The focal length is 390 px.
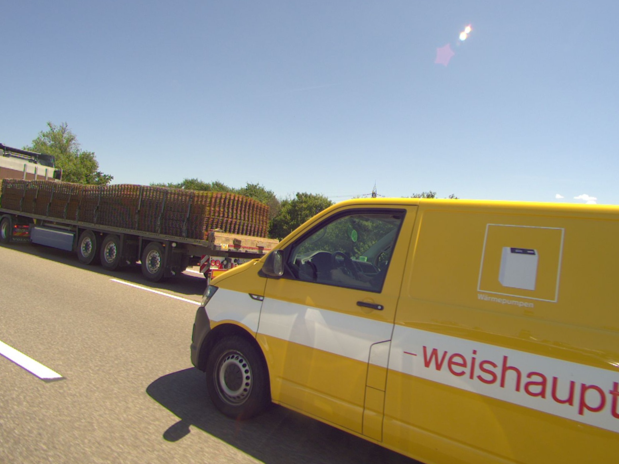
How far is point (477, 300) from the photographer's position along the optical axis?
8.87 ft

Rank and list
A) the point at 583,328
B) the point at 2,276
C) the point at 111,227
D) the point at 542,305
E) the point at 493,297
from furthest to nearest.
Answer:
the point at 111,227, the point at 2,276, the point at 493,297, the point at 542,305, the point at 583,328

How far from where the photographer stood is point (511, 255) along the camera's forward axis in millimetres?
2442

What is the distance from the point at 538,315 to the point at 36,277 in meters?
10.2

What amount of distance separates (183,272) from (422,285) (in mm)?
7982

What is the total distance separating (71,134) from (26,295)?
187 feet

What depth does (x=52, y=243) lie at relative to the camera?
1359 centimetres

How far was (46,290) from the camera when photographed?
25.4ft

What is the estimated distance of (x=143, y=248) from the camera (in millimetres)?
10781

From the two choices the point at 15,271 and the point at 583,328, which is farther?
the point at 15,271

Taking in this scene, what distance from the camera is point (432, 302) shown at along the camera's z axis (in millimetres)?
2379

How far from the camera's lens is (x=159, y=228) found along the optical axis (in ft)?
34.8

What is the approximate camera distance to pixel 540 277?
7.00ft

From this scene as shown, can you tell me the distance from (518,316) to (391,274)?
2.49ft

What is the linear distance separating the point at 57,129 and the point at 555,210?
6756cm

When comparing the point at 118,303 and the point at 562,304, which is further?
the point at 118,303

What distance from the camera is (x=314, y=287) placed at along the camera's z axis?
3216 mm

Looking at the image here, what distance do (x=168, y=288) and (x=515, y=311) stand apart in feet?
29.8

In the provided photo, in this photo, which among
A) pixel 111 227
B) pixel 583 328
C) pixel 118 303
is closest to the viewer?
pixel 583 328

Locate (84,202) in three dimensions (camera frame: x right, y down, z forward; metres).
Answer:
(-6.94, -0.87, 12.71)

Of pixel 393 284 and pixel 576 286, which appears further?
pixel 393 284

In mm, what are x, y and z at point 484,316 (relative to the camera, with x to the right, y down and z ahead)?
(1012, 472, 2201)

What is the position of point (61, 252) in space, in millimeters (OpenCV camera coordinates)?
(-9238, 764, 15313)
